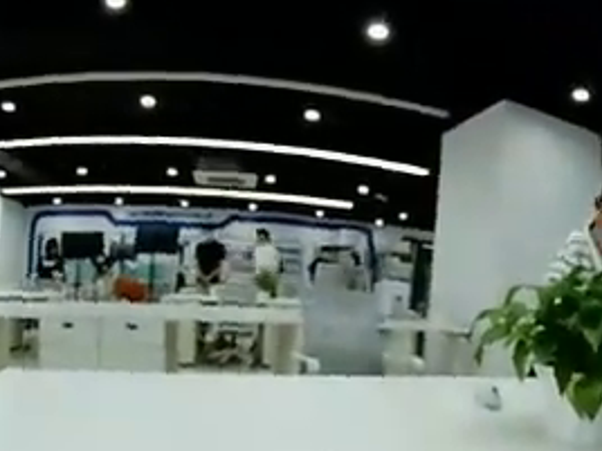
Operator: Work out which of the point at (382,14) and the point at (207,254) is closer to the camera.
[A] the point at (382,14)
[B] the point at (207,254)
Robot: A
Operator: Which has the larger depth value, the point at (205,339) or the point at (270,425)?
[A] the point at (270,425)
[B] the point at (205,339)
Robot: B
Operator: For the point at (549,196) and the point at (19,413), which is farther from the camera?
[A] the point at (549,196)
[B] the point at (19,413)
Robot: A
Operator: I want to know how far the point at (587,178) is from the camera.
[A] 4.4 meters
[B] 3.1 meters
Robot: B
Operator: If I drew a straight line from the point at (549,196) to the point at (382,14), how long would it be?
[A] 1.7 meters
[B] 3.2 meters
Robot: A
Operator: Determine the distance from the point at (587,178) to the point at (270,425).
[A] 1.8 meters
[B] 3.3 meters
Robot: B
